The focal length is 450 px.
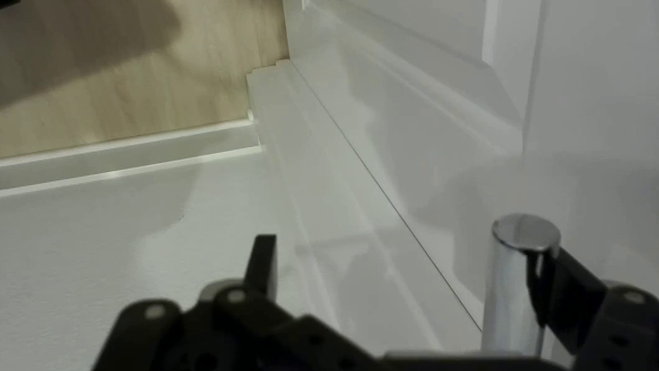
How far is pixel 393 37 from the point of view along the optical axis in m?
0.436

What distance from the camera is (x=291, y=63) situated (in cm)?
112.8

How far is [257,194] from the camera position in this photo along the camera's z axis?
0.823 metres

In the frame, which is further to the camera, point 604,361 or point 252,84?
point 252,84

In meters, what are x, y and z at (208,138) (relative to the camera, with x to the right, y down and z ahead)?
(-0.295, -0.114, 1.102)

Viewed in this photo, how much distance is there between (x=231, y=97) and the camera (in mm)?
1171

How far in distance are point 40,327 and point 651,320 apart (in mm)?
642

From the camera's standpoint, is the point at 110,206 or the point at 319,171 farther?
the point at 110,206

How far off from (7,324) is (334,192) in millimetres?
455

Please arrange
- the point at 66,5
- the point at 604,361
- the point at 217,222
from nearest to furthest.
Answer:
the point at 604,361, the point at 217,222, the point at 66,5

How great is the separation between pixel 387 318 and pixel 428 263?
79mm

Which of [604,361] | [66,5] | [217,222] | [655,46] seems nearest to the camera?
[604,361]

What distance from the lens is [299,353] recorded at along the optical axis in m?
0.085

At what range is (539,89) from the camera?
0.817 ft

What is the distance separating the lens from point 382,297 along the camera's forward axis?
359mm

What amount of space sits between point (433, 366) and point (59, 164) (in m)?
1.133

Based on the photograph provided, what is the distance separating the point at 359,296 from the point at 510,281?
0.723ft

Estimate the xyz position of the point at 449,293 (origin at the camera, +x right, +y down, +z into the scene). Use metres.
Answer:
(0.095, 0.086, 0.361)

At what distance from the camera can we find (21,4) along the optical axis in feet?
3.128

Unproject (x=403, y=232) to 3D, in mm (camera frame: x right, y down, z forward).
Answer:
(72, 46, 443)

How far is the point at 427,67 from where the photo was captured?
0.373 metres

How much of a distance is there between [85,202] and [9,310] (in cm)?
29.3
